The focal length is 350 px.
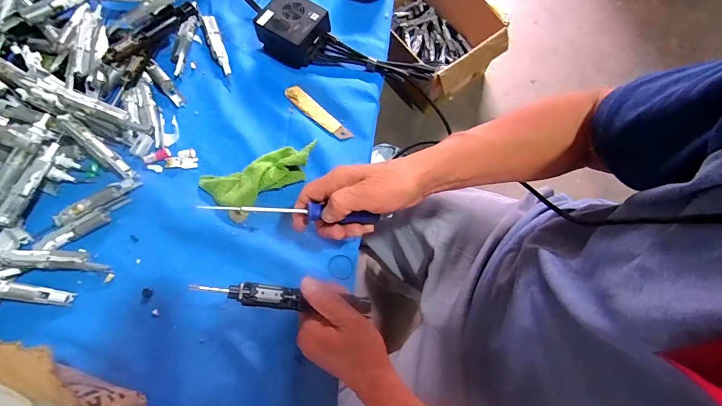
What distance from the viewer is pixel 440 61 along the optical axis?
1190 mm

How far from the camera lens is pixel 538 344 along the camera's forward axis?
0.348 m

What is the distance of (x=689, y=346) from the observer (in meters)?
0.207

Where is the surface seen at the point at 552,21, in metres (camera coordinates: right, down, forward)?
(0.682, -0.647, 1.255)

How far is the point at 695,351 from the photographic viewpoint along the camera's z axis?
20.4 cm

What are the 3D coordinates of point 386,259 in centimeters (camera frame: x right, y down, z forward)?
(4.4, 9.7, 60.4)

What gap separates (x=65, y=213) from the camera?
16.42 inches

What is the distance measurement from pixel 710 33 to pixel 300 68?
152.7cm

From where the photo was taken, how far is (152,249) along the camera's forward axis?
418 millimetres

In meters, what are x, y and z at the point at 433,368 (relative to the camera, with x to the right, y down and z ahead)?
(0.094, 0.216, 0.461)

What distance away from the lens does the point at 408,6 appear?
1251 mm

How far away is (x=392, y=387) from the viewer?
1.025 ft

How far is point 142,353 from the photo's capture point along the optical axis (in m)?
0.377

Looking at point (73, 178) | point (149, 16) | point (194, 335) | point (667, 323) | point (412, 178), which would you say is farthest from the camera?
point (149, 16)

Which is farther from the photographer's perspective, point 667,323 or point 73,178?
point 73,178

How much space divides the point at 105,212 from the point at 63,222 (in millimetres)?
44

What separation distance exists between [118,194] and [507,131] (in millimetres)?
453

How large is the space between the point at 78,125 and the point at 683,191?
605mm

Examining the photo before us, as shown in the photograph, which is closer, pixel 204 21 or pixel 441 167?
pixel 441 167

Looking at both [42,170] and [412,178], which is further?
[42,170]

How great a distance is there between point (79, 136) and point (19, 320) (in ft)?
0.701

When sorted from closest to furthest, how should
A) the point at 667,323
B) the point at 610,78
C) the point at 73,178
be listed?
1. the point at 667,323
2. the point at 73,178
3. the point at 610,78

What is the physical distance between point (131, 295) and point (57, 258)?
0.091 m
